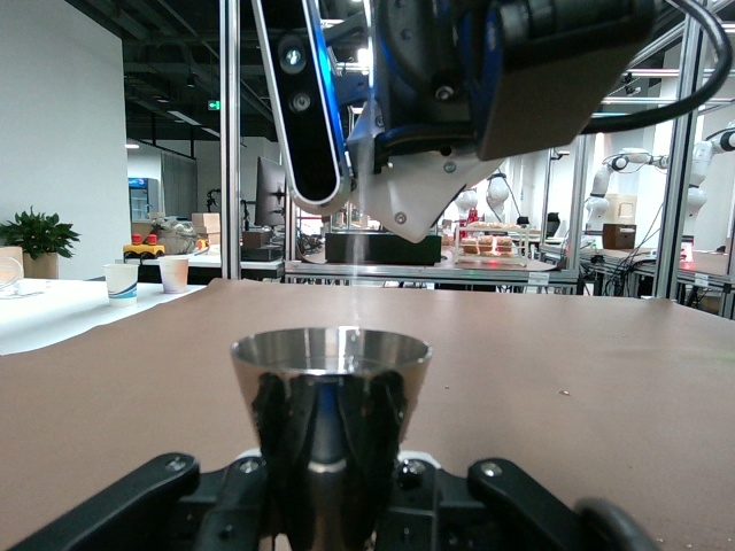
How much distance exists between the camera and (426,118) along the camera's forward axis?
181 millimetres

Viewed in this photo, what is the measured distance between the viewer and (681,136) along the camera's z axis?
1.10 metres

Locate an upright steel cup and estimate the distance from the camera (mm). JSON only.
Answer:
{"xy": [330, 427], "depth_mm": 101}

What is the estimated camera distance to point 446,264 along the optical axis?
1937 millimetres

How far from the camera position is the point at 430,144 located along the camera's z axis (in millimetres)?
189

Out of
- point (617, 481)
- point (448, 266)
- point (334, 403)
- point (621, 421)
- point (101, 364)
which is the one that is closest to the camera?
point (334, 403)

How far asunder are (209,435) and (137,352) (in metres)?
0.28

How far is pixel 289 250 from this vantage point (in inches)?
72.39

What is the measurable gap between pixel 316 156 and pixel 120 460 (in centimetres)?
29.7

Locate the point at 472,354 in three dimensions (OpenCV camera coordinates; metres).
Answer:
(0.145, 0.106, 0.636)

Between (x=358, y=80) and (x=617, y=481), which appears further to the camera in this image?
(x=617, y=481)

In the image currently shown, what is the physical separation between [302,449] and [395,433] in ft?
0.07

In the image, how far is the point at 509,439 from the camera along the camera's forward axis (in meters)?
0.39

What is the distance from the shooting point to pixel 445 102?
17.4 centimetres

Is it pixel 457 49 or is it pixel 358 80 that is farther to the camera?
pixel 358 80

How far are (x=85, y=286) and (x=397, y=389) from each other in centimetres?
127.0

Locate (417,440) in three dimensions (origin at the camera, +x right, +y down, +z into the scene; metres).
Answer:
(0.040, 0.138, 0.384)

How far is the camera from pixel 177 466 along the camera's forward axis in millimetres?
114
